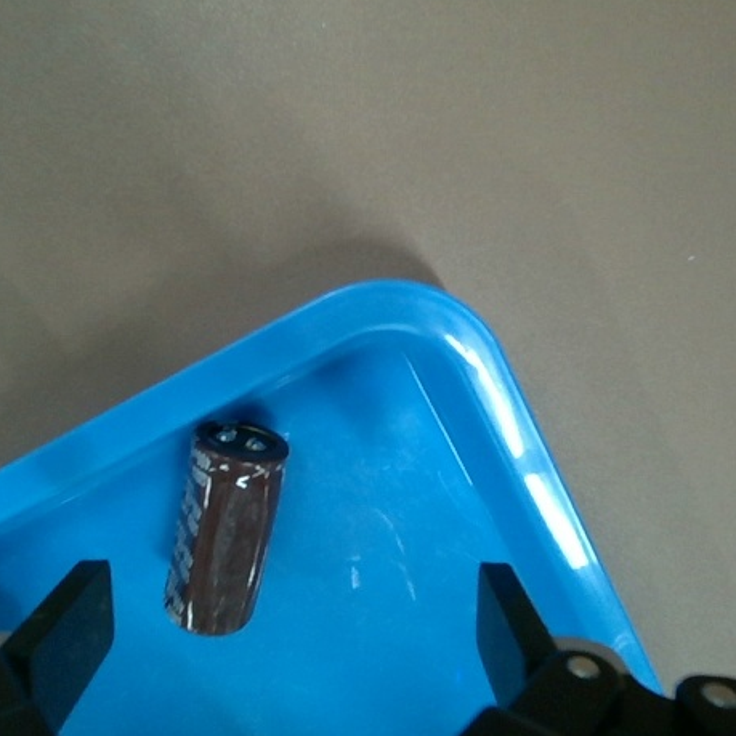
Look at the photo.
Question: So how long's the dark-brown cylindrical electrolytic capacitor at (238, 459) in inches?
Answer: 2.6 inches

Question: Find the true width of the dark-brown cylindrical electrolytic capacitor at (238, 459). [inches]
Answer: 1.1 inches

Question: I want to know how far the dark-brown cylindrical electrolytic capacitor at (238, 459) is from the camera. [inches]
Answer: 7.0 inches

